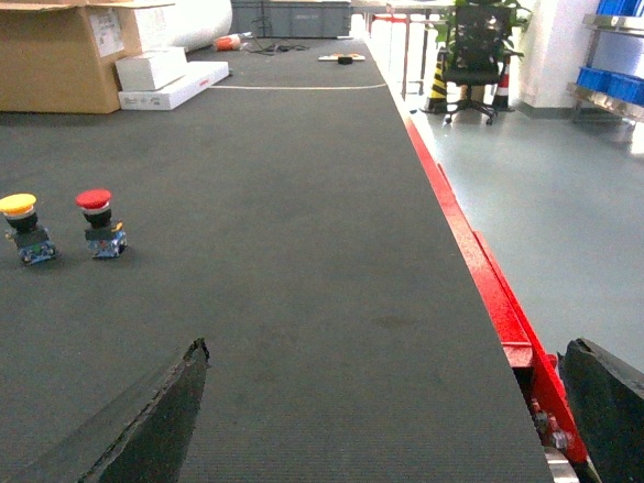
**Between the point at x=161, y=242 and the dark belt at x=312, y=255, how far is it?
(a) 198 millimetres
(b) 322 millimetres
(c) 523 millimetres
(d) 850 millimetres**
a

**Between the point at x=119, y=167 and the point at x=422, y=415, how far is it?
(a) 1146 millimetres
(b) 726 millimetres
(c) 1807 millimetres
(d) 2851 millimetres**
b

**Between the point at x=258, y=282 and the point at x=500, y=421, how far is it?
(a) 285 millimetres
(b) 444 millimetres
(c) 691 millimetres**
a

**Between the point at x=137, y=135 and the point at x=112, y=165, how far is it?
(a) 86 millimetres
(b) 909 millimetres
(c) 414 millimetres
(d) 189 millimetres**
d

